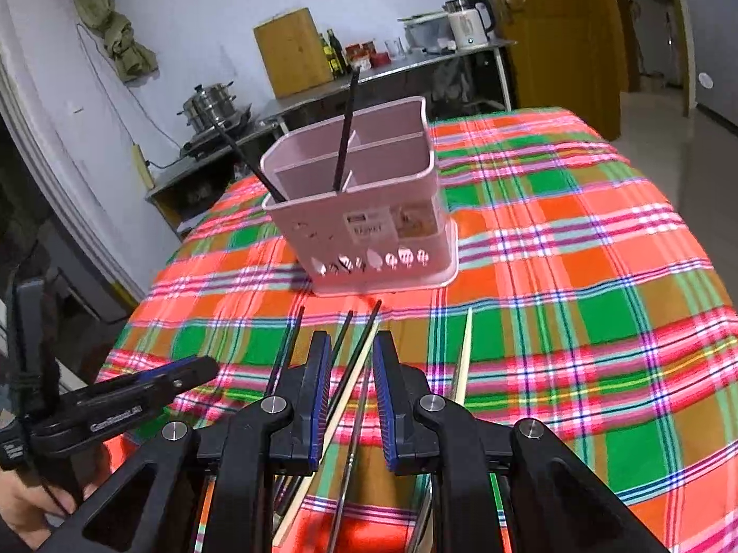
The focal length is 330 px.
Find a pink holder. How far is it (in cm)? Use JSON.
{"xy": [367, 202], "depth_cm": 23.8}
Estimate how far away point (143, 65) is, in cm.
128.0
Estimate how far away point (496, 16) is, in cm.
106.2
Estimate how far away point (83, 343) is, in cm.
173.2
